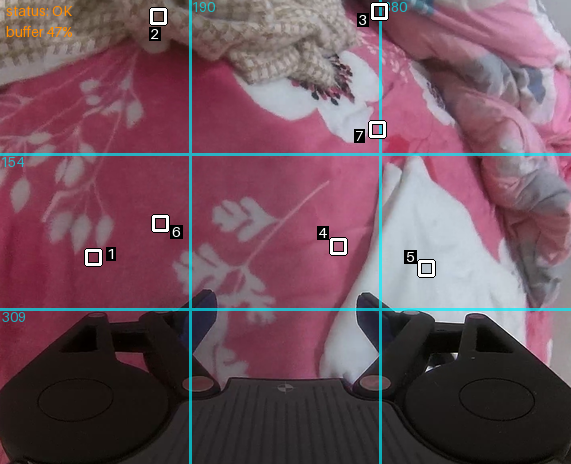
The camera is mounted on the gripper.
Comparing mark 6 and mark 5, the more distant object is mark 5.
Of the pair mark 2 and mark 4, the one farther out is mark 4.
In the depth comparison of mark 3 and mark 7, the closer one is mark 7.
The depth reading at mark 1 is 147 mm.
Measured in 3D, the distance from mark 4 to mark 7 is 187 mm.
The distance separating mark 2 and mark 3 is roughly 522 mm.
